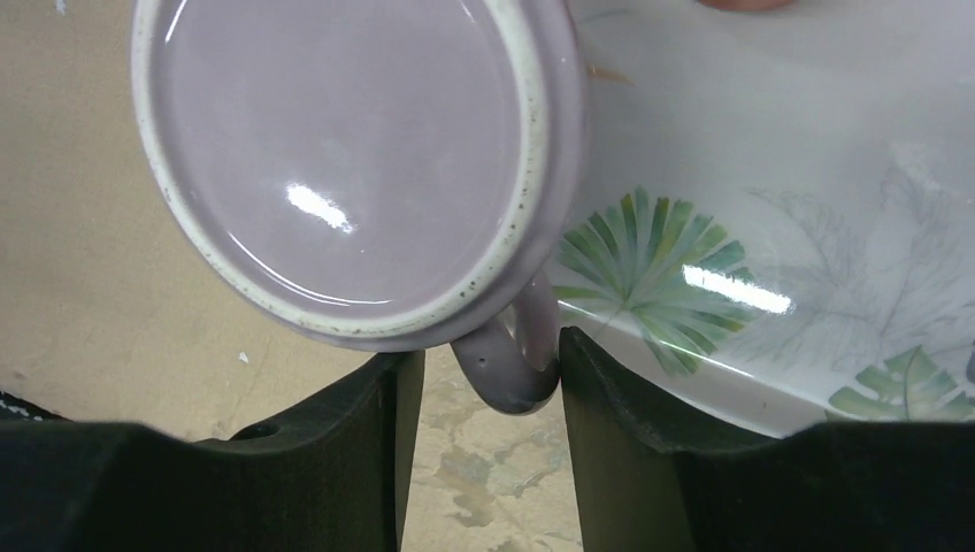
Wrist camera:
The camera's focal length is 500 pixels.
If this photo were printed on thin paper and viewed from the back against a light, which side would the leaf-print tray seen at (762, 265) be on, left or right?
Answer: left
If one arm comes in from the left edge of the photo and another from the right, which arm is nearer to the leaf-print tray seen at (762, 265), right or left?
Answer: right
